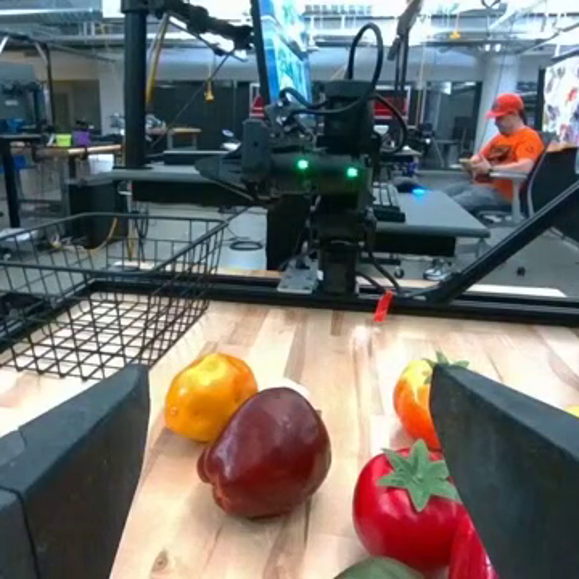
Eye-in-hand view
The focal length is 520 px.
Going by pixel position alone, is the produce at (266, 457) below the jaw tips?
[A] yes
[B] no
[A] yes
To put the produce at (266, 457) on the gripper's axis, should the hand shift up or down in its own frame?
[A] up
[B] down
[B] down
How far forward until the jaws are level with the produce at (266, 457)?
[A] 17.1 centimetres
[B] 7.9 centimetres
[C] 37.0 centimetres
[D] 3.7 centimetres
[A] 17.1 centimetres
